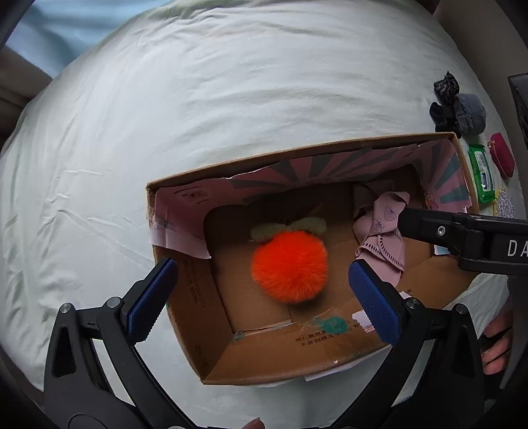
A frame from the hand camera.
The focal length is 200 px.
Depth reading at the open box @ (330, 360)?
That's 11.5 centimeters.

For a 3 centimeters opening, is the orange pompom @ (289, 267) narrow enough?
no

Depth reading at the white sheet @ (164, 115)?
It's 24.3 centimeters away.

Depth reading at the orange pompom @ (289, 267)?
I'd say 16.0 centimeters.

